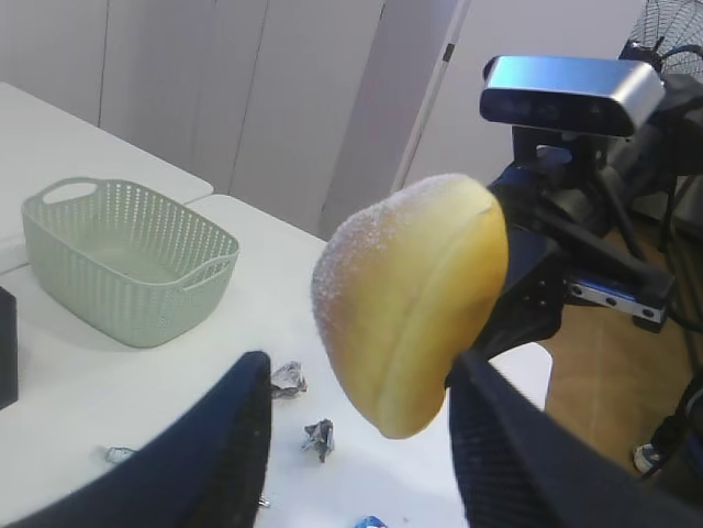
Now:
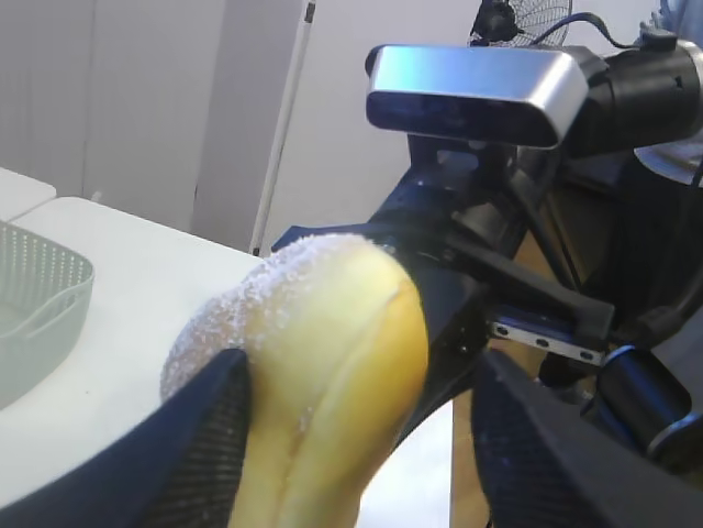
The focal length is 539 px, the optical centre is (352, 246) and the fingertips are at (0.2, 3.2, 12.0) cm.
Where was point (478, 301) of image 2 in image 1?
[558, 261]
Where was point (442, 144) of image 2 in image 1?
[540, 137]
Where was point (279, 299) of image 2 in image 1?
[407, 207]
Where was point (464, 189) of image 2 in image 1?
[556, 176]
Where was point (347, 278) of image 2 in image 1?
[454, 194]
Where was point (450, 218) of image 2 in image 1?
[540, 195]
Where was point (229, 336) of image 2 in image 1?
[369, 231]
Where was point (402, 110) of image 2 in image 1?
[509, 104]
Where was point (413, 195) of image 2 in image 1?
[511, 175]
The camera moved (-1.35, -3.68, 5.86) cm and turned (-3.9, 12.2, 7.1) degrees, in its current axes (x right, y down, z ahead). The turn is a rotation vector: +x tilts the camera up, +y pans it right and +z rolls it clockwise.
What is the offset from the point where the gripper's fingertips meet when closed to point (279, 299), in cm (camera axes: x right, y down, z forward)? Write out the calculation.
Match in image 1: (407, 207)
Lens distortion: small
Without the rotation = (407, 207) rotated by (3.9, -12.2, -7.1) degrees = (284, 170)
Shift in y = 170 - 299 = -129 px
Pixels from centre = 170 - 246 = -76 px
Depth = (focal length * move down - pixels from centre * move ahead) / shift = (539 * (-3.68) - (-76) * 5.86) / (-129) = (-1983.52 - (-445.36)) / (-129) = -1538.16 / (-129) = 11.9 cm
Right of the camera = (x - centre x) * depth / focal length = (279 - 352) * 11.9 / 539 = -1.6 cm
Down from the camera = (y - centre y) * depth / focal length = (299 - 246) * 11.9 / 539 = 1.2 cm
From the fingertips = (right, down, depth) - fingertips = (-1.6, 1.2, 11.9) - (0.2, 3.2, 12.0) = (-1.8, -2.0, -0.1) cm
If I closed now, would that point be between the fingertips? no
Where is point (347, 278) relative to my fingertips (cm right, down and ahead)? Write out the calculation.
Match in image 1: (454, 194)
Lens distortion: small
Without the rotation = (454, 194) rotated by (3.9, -12.2, -7.1) degrees = (329, 153)
Shift in y = 153 - 278 = -125 px
Pixels from centre = 153 - 246 = -93 px
Depth = (focal length * move down - pixels from centre * move ahead) / shift = (539 * (-3.68) - (-93) * 5.86) / (-125) = (-1983.52 - (-544.98)) / (-125) = -1438.54 / (-125) = 11.5 cm
Right of the camera = (x - centre x) * depth / focal length = (347 - 352) * 11.5 / 539 = -0.1 cm
Down from the camera = (y - centre y) * depth / focal length = (278 - 246) * 11.5 / 539 = 0.7 cm
From the fingertips = (right, down, depth) - fingertips = (-0.1, 0.7, 11.5) - (0.2, 3.2, 12.0) = (-0.3, -2.5, -0.5) cm
If I closed now, would that point be between the fingertips? no
